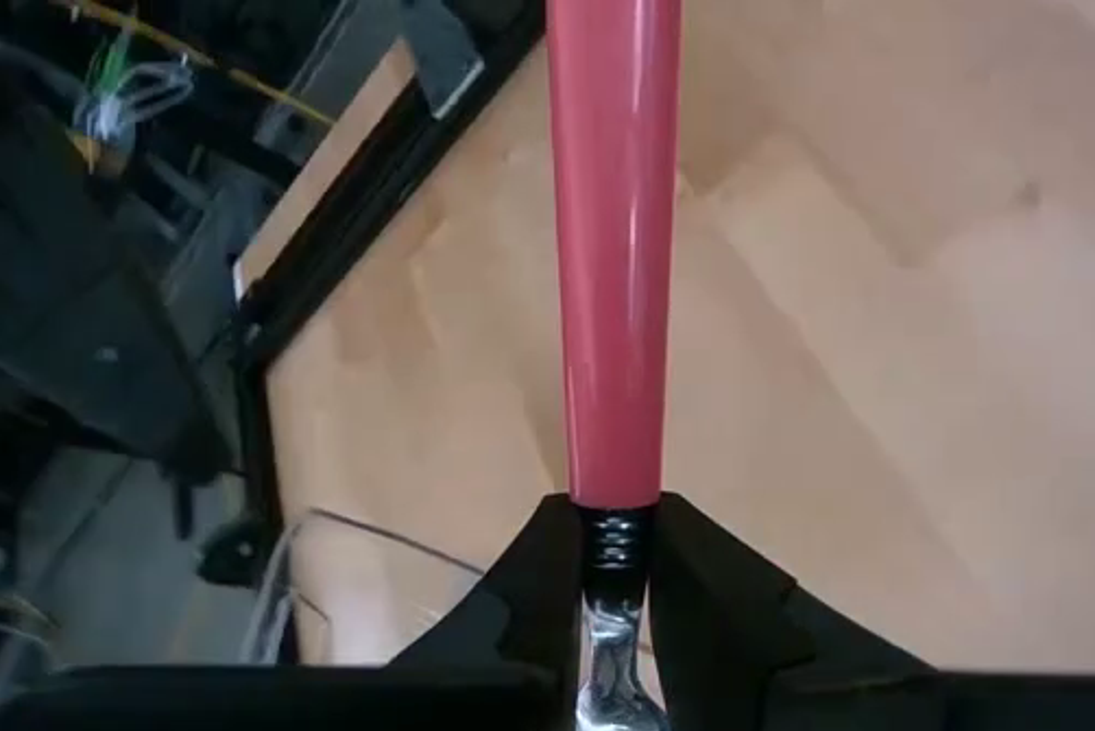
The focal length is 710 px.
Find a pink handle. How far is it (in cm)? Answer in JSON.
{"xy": [611, 36], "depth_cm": 8.2}
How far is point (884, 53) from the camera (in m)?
0.296
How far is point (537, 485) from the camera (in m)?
0.369
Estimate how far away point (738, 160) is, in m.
0.333
